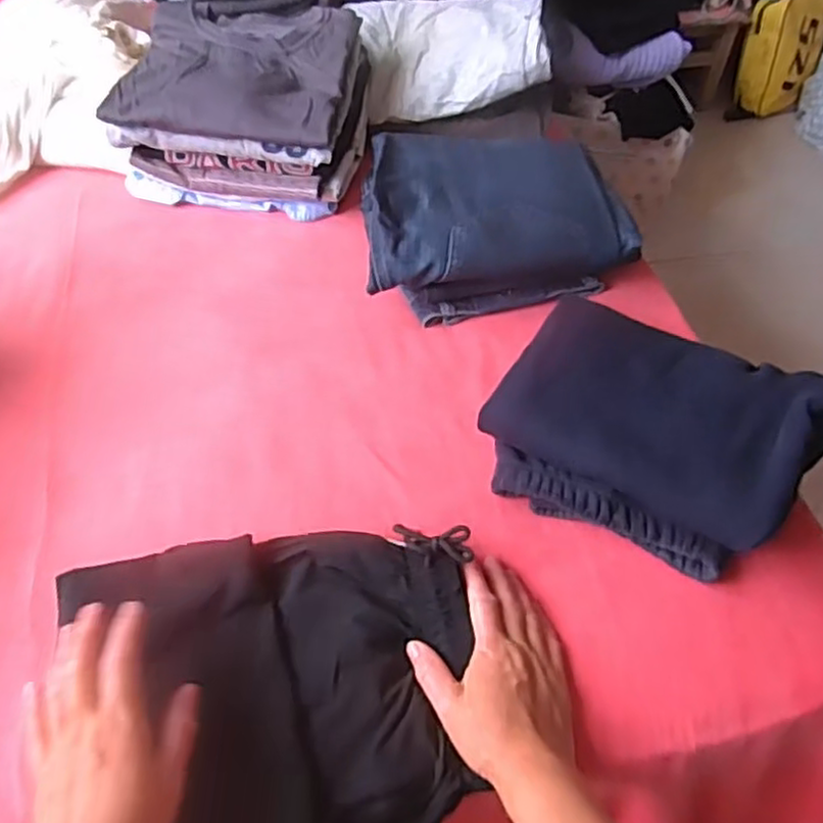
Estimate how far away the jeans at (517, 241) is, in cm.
79.4
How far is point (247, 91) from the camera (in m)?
0.818
